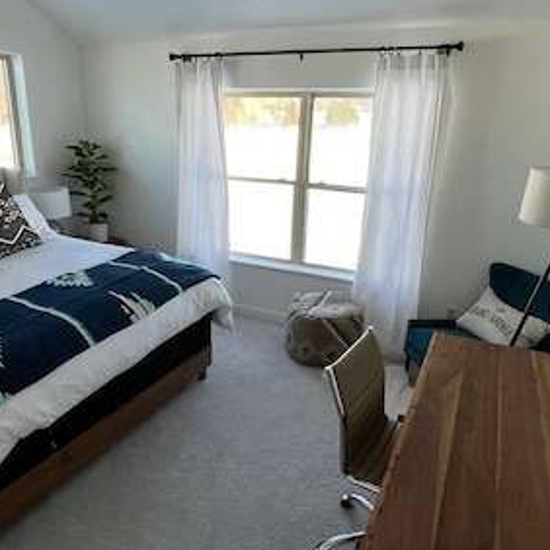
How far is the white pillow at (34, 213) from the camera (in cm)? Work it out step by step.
Edges: (16, 193), (49, 237)
Real size ≈ 36.4 cm
Apparent size = √((49 - 16)² + (237 - 193)²) = 55 px
Focal length ≈ 510 px
Depth = focal length × real size / apparent size = 510 × 36.4 / 55 = 337.5 cm
